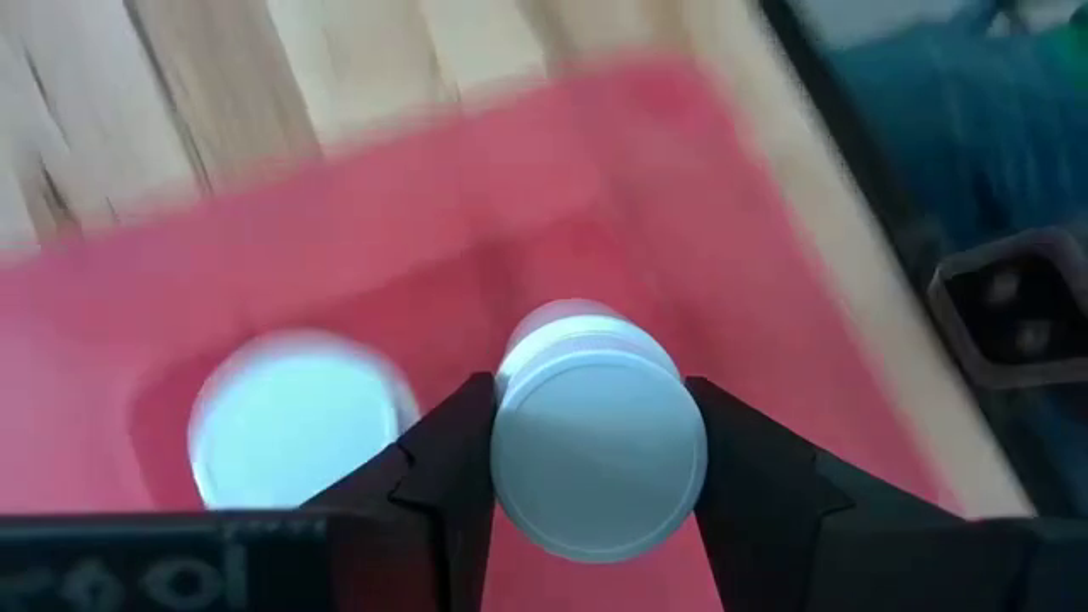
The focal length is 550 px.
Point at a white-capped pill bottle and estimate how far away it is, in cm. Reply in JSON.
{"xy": [599, 434], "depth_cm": 9.0}
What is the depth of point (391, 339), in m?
0.177
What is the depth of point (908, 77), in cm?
49.0
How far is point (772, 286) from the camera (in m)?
0.201
